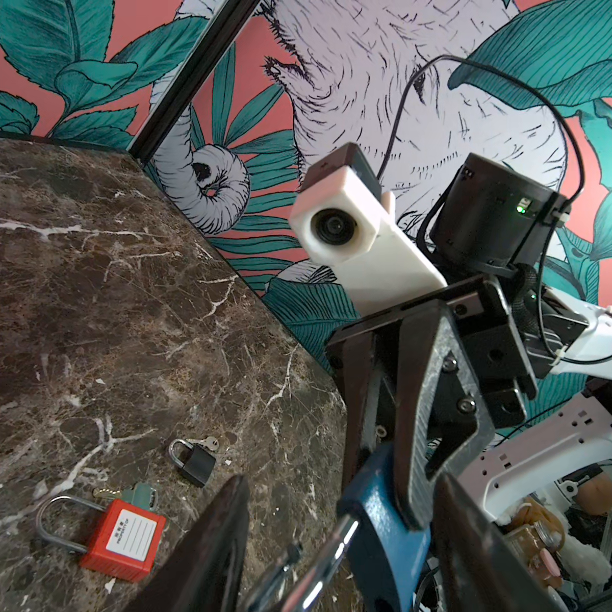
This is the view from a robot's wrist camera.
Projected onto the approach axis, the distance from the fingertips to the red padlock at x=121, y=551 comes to 8.8cm.
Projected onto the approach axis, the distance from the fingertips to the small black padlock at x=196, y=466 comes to 18.0cm.
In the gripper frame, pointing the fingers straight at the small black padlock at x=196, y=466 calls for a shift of 14.1cm to the left and 21.5cm down.
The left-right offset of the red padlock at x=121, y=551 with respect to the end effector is 15.7cm to the left.
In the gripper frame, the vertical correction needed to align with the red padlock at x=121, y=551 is 18.4cm down.
